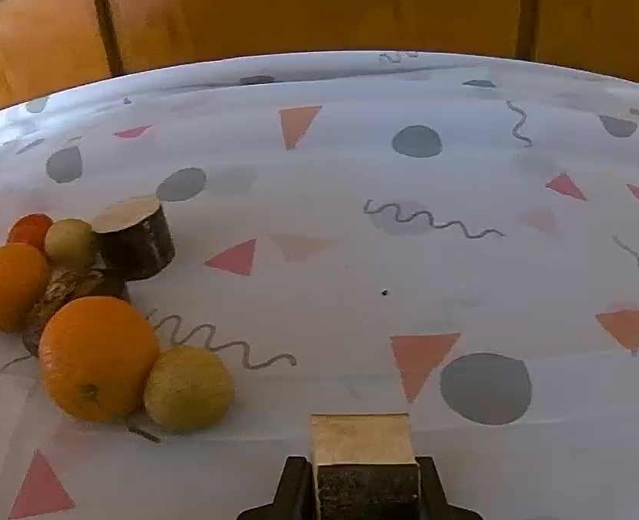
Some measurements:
Identify the one closer to the camera: the spot at (329, 297) or the spot at (554, 355). Reply in plain English.
Should be the spot at (554, 355).
Identify the one closer to the camera: the spot at (82, 303) or the spot at (481, 270). Reply in plain English.
Should be the spot at (82, 303).
Identify the one closer to the camera: the spot at (395, 456) or the spot at (298, 319). Reply in plain English.
Should be the spot at (395, 456).
Depth of the spot at (240, 390) from the viewer? Reply in plain English.
It's roughly 14.7 centimetres from the lens.
Distance between the spot at (329, 297) and the spot at (395, 456) please
Reply in plain English.
It's about 8.9 centimetres.
Please estimate how far the spot at (82, 303) lies from the spot at (240, 390). Reply in plain English.
Roughly 5.9 centimetres in a straight line.
